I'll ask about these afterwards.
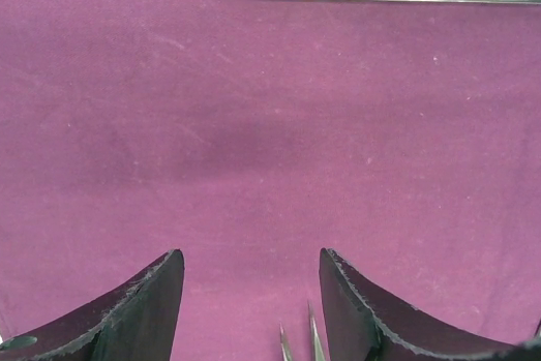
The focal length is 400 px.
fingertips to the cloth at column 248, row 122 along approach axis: 0.081 m
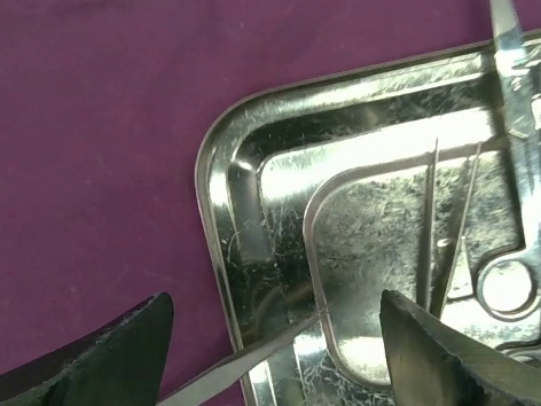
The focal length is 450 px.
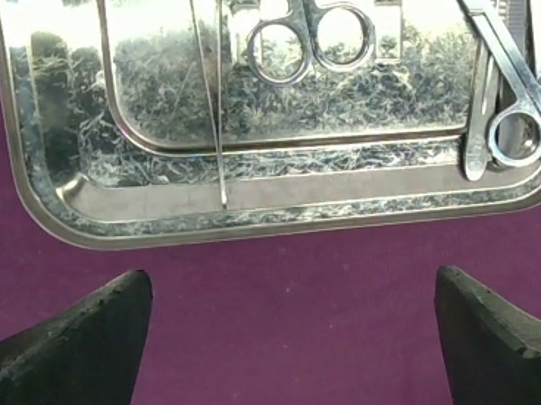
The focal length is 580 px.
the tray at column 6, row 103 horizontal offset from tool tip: 0.114 m to the left
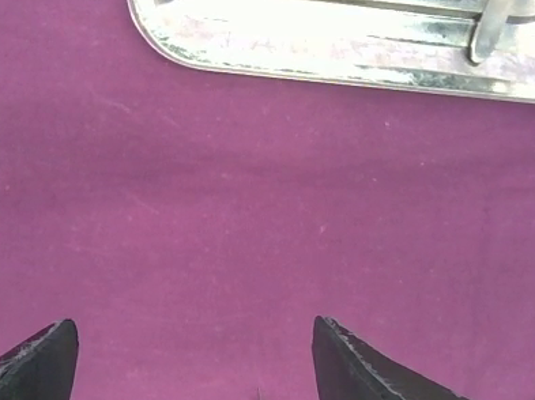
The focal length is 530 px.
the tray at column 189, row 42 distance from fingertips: 0.146 m
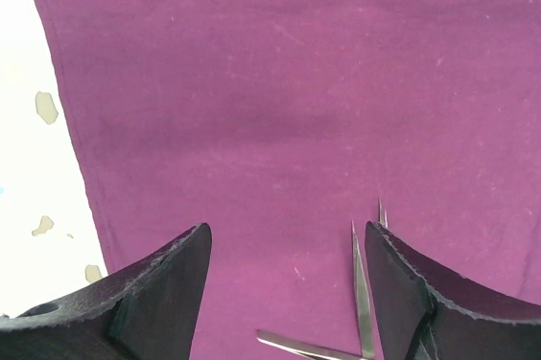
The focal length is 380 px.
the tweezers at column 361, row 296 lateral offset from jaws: 0.048 m to the right
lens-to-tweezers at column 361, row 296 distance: 0.279 m
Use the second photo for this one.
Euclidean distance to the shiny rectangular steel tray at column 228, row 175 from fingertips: 0.058 m
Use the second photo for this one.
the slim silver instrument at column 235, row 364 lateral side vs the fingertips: Left
